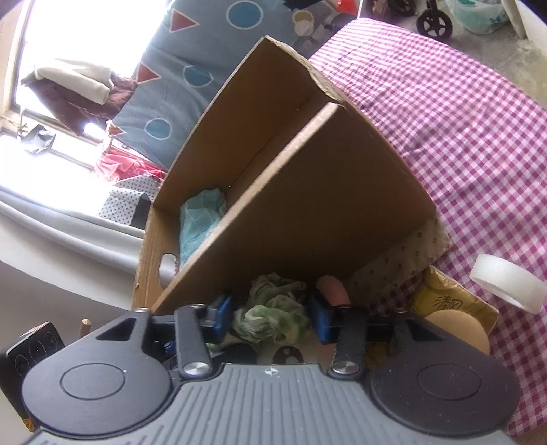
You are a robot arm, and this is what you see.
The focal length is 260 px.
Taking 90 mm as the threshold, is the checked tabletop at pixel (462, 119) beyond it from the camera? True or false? True.
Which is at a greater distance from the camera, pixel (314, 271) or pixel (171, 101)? Pixel (171, 101).
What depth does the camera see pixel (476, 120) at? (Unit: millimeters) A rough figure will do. 139 mm.
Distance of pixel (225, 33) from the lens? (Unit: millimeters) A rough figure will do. 1162 mm.
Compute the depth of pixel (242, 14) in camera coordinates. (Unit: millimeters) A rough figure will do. 1072 mm.
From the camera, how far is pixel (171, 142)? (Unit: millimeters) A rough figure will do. 1750 mm.
